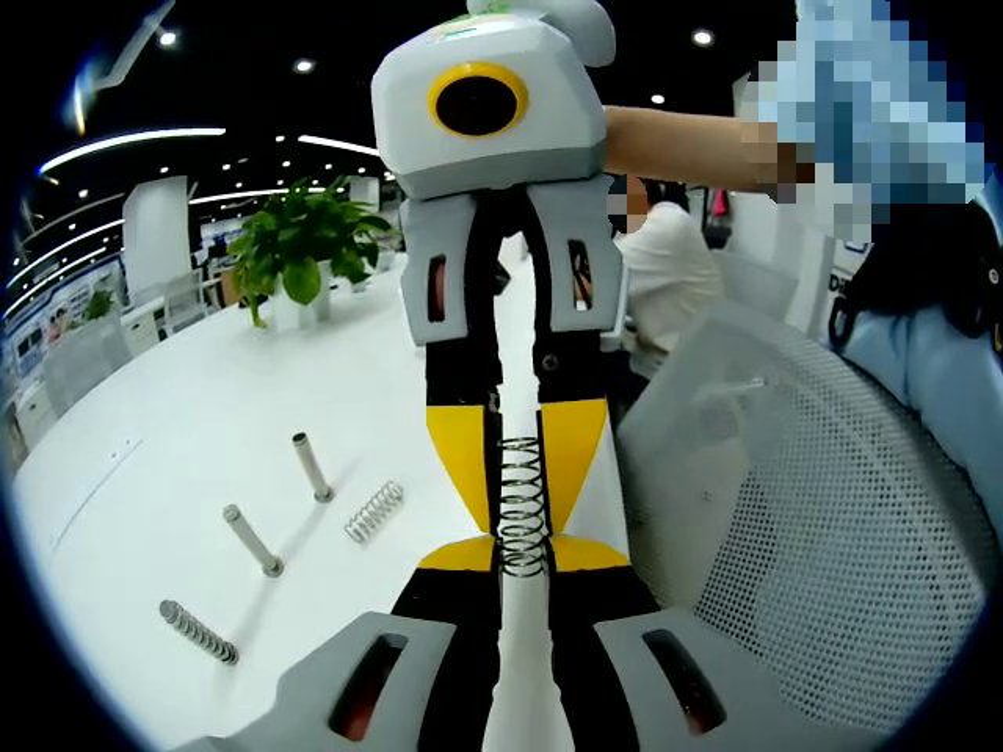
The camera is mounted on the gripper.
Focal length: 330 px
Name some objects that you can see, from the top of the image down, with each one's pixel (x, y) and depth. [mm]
- green potted plant: [287, 245]; 445 mm
- gray mesh chair: [767, 289]; 856 mm
- metal pin: [323, 492]; 216 mm

